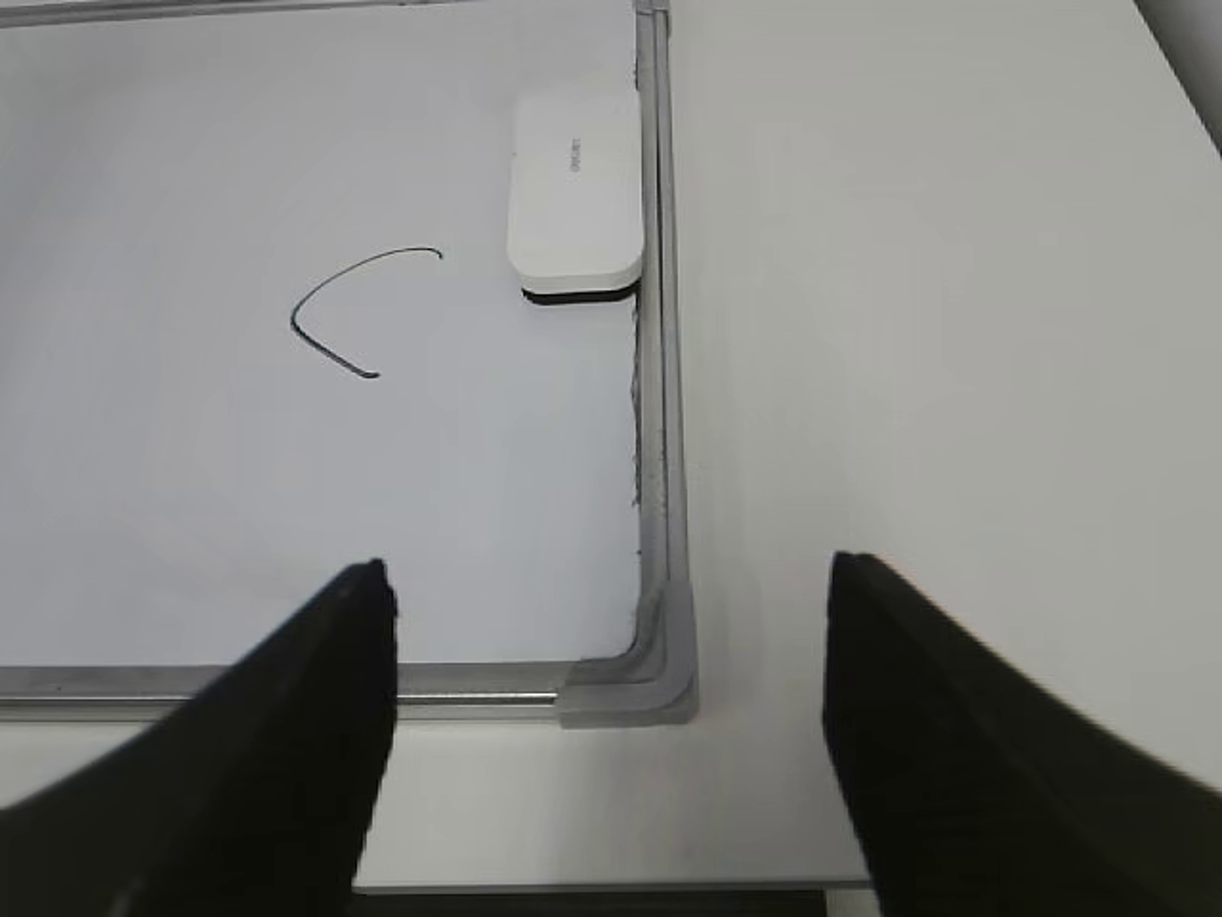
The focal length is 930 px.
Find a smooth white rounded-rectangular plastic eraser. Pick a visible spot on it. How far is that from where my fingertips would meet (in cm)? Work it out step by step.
Where the fingertips would meet: pixel (606, 620), depth ≈ 12.1 cm
Smooth white rounded-rectangular plastic eraser: pixel (575, 182), depth ≈ 46.0 cm
Ahead = object depth - fingertip depth = 46.0 - 12.1 = 33.9 cm
Right of the fingertips ≈ -1.8 cm
Down from the fingertips ≈ -14.4 cm
Straight-line distance = sqrt(ahead^2 + right^2 + down^2) = sqrt(33.9^2 + (-1.8)^2 + (-14.4)^2) = 36.9 cm
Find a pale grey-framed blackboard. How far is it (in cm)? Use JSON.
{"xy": [659, 440], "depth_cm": 38.1}
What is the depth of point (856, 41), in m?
0.54
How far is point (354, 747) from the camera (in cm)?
10.3
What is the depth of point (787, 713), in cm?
32.5
